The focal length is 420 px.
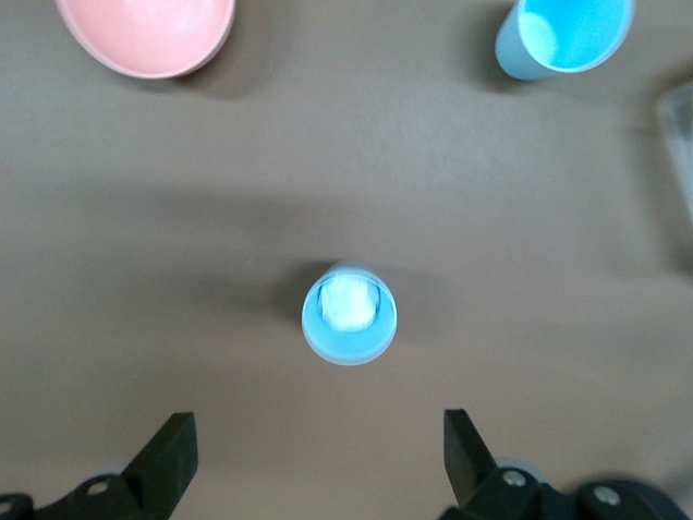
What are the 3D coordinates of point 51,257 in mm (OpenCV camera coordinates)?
(-287, -2, 409)

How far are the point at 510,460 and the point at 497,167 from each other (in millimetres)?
314

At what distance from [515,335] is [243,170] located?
310 millimetres

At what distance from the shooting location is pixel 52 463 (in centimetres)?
46.2

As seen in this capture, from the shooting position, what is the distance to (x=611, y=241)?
1.304ft

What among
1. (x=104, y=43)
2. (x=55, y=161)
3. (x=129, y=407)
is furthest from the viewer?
(x=129, y=407)

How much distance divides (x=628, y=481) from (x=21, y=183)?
69.4 cm

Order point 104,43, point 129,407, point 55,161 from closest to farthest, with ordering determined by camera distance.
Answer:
point 104,43 → point 55,161 → point 129,407

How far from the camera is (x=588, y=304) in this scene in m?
0.412

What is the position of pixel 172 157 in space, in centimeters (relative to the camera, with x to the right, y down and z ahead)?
(-15.9, -9.4, 38.6)

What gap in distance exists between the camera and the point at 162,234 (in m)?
0.403

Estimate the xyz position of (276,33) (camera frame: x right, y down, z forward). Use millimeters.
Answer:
(-60, -195, 361)

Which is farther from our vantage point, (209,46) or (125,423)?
(125,423)

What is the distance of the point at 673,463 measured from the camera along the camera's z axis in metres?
0.451

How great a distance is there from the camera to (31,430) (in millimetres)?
452

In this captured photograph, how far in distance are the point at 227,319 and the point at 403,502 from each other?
0.284 meters

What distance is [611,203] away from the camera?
38.9cm

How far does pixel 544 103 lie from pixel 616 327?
0.232m

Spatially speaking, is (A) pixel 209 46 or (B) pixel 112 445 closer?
(A) pixel 209 46

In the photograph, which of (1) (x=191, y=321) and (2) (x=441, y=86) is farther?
(1) (x=191, y=321)

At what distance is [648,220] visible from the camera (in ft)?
1.287

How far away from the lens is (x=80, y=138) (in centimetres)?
38.4

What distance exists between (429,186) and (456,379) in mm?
199
